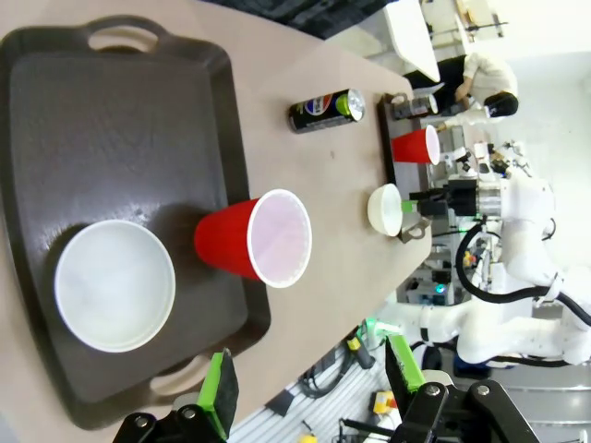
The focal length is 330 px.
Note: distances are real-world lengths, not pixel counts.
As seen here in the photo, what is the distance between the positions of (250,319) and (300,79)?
1.324 feet

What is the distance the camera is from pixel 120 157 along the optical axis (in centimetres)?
30.3

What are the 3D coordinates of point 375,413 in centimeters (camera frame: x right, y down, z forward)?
(29.1, 67.5, 106.3)

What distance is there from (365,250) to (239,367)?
1.280 feet

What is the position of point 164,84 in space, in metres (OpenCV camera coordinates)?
(-0.150, -0.164, 0.342)

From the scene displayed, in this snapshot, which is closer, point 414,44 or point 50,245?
point 50,245

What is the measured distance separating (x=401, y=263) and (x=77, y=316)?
79.8 cm

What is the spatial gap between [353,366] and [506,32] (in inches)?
182.63

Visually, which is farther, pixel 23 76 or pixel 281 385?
pixel 281 385

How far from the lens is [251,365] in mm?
440

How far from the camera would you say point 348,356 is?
92.5 cm

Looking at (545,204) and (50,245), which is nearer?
(50,245)

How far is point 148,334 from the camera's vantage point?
27.1cm

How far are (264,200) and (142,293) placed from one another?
15.0cm

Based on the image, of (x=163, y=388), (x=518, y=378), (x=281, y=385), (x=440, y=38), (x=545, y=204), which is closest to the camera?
(x=163, y=388)

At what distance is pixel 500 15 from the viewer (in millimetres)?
3280

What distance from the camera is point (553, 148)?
375.1cm

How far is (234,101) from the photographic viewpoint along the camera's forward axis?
395 mm

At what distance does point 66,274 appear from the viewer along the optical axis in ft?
0.786

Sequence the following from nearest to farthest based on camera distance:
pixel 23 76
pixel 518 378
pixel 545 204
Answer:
pixel 23 76 < pixel 545 204 < pixel 518 378

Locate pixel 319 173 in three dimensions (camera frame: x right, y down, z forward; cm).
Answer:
(4.4, -9.5, 58.3)

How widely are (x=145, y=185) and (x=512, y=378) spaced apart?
4109 mm

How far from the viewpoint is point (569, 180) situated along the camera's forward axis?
12.011ft
